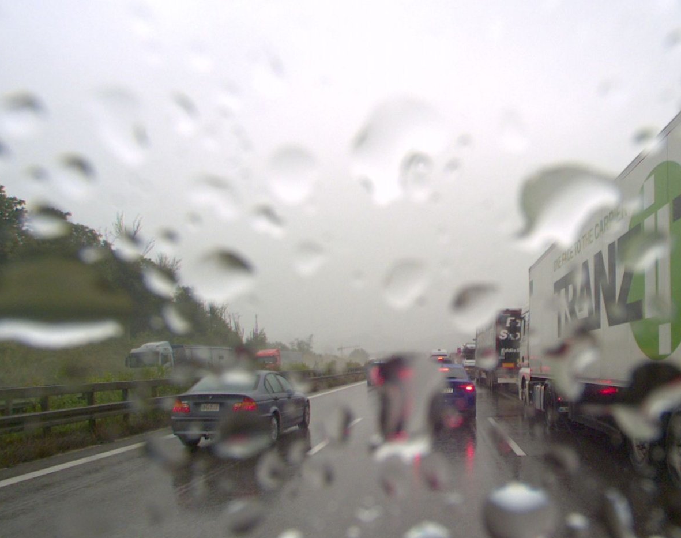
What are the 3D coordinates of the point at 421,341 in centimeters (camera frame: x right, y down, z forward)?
(210, 178, 1368)

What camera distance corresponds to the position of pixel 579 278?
9266mm

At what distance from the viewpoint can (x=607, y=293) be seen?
7.18m

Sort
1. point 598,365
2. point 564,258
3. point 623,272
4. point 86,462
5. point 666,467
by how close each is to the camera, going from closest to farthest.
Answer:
point 666,467 < point 623,272 < point 598,365 < point 86,462 < point 564,258

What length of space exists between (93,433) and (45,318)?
80.2 m

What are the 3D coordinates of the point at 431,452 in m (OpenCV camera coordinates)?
(2.29, 4.43, 13.04)

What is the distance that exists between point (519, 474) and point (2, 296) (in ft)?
242

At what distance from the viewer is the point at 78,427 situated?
13.0m

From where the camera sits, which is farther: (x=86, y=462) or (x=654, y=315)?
(x=86, y=462)

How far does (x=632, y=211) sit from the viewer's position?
688 cm

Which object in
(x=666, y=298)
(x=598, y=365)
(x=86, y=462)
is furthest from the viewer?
(x=86, y=462)

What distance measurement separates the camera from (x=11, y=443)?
35.1 feet

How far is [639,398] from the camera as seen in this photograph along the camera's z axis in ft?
19.9

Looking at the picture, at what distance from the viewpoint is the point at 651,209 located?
617cm

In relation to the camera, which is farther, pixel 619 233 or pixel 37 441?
pixel 37 441

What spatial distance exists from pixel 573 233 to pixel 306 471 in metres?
6.25

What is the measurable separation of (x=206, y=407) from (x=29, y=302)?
3312 inches

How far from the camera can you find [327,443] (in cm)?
1045

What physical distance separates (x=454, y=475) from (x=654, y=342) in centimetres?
812

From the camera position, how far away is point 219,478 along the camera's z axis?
9.41 meters

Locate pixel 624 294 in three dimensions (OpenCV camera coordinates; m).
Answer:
(3.79, 0.30, 6.94)

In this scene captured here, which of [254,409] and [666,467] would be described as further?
[254,409]

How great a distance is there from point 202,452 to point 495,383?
723 inches
